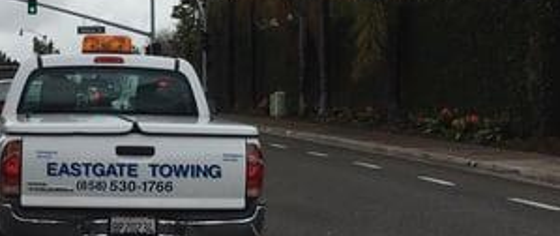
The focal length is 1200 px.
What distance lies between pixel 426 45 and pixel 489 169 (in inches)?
410

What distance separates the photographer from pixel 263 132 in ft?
111

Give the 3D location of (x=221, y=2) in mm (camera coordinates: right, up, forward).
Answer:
(-2594, 5154, 53518)

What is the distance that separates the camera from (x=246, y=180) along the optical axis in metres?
7.93

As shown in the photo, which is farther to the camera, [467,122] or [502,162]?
[467,122]

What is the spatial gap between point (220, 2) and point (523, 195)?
128 feet

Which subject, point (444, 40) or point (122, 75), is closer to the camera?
point (122, 75)

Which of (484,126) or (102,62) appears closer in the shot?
(102,62)

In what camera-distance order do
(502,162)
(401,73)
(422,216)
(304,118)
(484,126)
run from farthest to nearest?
(304,118), (401,73), (484,126), (502,162), (422,216)

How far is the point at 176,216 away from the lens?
308 inches

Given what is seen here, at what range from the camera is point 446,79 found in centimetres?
2947

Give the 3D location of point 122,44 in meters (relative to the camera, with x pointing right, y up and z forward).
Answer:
(-3.25, 1.54, 24.63)

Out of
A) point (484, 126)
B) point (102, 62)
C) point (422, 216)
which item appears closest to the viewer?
point (102, 62)

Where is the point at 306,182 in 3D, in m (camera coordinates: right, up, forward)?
(0.37, -0.92, 17.11)

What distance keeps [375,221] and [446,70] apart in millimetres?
17186

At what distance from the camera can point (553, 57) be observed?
24473 millimetres

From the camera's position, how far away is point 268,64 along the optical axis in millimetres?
46467

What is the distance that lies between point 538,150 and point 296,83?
1926cm

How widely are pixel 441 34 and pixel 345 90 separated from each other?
7844mm

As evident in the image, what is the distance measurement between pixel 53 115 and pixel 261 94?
38.1m

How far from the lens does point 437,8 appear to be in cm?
2995

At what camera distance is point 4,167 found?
7.65m

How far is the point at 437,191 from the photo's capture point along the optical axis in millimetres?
16307
